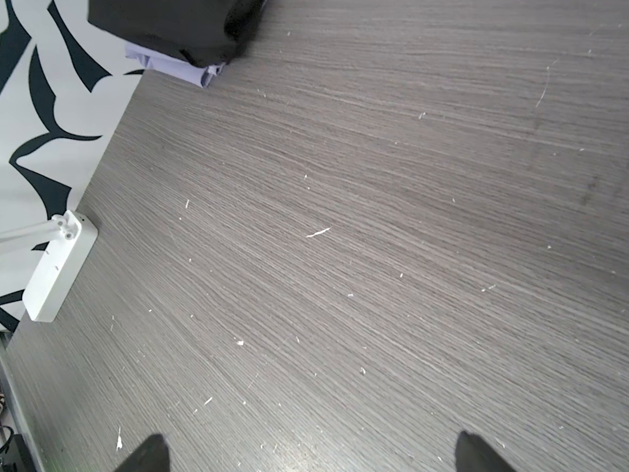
Q: Checking: how far is point 493,78 from point 289,377, in centimetres?
A: 27.3 cm.
Q: Depth estimate for point 493,78, please. Report lengths in centimetres.
A: 28.0 cm.
Q: What's the depth of point 289,377 in this frame, in centimetres?
A: 30.0 cm.
